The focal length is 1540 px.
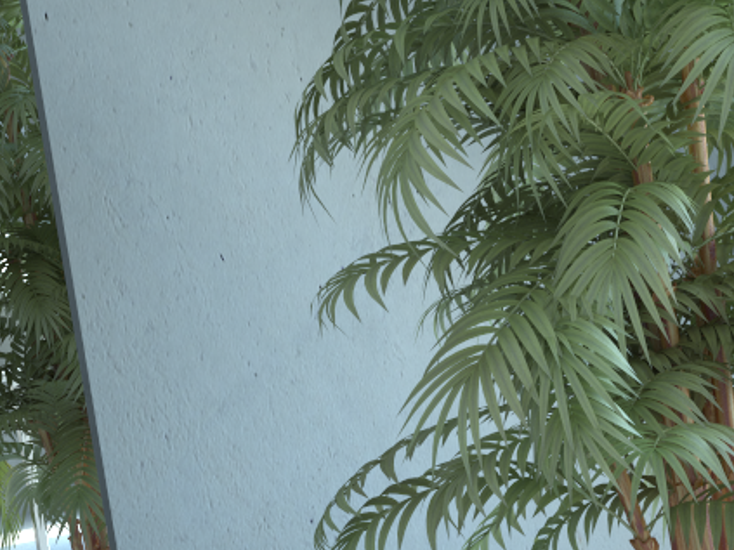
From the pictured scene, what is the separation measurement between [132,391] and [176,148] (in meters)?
0.44

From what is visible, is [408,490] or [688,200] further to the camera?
[408,490]

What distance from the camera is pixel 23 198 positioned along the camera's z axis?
267 cm

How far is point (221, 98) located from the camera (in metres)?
2.87

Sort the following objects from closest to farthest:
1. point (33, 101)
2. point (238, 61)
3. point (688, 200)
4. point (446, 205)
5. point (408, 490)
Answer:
1. point (688, 200)
2. point (408, 490)
3. point (33, 101)
4. point (238, 61)
5. point (446, 205)

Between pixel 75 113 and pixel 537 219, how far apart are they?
97 centimetres

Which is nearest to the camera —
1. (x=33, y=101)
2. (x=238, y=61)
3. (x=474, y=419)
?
(x=474, y=419)

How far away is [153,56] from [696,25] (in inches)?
55.0

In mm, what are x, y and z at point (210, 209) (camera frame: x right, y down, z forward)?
(-285, -122, 2840)

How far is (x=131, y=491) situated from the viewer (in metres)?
2.72

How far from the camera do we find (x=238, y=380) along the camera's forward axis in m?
2.84

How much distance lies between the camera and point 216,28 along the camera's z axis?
9.43 ft

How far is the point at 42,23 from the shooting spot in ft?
8.84

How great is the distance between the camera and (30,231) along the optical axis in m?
2.67

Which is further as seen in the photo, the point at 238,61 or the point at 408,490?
the point at 238,61

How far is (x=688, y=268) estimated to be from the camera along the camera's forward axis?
2060 millimetres

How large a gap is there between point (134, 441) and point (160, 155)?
0.51m

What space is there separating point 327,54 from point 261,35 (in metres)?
0.15

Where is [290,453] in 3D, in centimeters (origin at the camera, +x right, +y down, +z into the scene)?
(-14, 33, 289)

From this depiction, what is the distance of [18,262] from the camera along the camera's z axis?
2.66 meters

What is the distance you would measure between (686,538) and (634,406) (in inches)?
7.2

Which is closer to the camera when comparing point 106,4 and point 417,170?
point 417,170

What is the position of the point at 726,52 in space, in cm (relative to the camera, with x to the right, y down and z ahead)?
(38, -23, 159)
